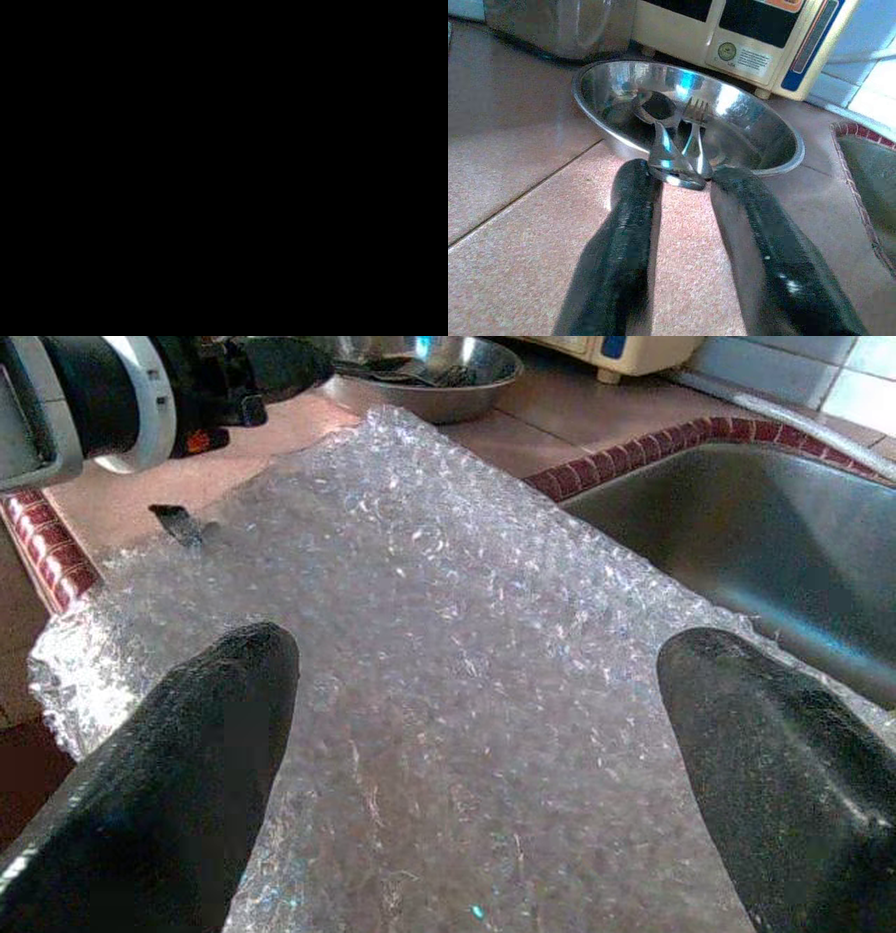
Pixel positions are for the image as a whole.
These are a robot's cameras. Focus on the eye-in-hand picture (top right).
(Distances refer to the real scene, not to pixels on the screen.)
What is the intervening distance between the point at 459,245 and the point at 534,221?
1.08 inches

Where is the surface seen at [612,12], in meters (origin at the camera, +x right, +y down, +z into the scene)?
(-0.058, -0.148, 0.263)

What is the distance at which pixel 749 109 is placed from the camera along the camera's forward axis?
0.242 m

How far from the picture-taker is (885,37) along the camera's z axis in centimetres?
38.6

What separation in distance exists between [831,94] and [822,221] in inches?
13.08

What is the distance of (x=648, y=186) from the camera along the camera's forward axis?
85 millimetres

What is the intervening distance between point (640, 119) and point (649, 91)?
0.110 feet

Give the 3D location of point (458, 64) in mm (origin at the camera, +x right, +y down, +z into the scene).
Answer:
(-168, -81, 217)

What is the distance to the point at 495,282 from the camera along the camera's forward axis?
0.333 ft

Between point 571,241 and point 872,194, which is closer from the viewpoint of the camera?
point 571,241

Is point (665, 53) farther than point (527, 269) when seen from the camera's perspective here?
Yes

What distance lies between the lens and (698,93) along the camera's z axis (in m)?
0.249

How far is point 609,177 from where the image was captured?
0.528 feet

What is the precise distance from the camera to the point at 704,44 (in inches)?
12.04

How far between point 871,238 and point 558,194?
19.8 cm

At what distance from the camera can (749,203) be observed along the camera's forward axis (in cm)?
7.2

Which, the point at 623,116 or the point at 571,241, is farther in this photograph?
the point at 623,116

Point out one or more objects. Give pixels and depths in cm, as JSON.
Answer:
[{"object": "fork", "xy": [693, 114], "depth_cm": 23.7}, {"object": "spoon", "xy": [654, 112], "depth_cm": 21.7}]
